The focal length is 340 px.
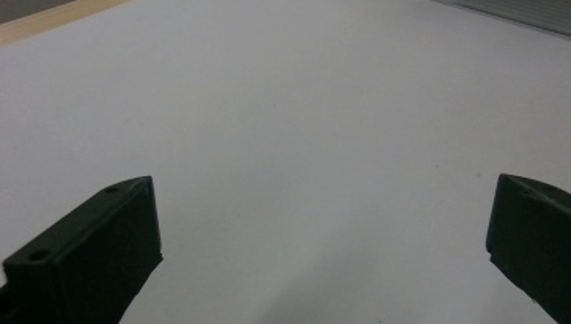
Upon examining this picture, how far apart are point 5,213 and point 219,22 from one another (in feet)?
0.742

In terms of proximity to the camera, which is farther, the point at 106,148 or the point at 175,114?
the point at 175,114

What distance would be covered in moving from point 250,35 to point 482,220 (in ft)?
0.776

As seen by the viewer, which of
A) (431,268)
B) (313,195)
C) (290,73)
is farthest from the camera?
(290,73)

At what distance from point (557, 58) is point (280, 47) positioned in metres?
0.239

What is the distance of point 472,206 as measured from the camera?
18.5 cm

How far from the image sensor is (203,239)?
0.172 metres

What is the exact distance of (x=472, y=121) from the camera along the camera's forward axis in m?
0.232

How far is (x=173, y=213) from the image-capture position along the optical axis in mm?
182

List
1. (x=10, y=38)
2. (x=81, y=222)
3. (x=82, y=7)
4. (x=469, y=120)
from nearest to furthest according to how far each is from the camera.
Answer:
1. (x=81, y=222)
2. (x=469, y=120)
3. (x=10, y=38)
4. (x=82, y=7)

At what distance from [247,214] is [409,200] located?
9.0 centimetres

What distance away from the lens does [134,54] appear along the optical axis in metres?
0.283

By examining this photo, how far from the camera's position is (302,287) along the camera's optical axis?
0.511 ft

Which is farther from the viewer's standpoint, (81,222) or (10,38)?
(10,38)

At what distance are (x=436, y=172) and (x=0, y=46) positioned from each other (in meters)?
0.351

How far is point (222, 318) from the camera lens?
146 millimetres

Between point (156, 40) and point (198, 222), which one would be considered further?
point (156, 40)

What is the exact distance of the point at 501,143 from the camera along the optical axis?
0.218 meters

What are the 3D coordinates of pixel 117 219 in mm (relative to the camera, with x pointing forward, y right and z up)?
(71, -35, -12)

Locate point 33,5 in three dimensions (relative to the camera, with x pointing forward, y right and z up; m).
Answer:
(1.708, -1.239, 0.772)

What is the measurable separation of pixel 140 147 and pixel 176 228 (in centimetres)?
6.7

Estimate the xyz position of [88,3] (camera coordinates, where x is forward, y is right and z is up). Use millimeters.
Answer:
(381, -217, 175)

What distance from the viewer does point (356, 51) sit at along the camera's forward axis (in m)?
0.291
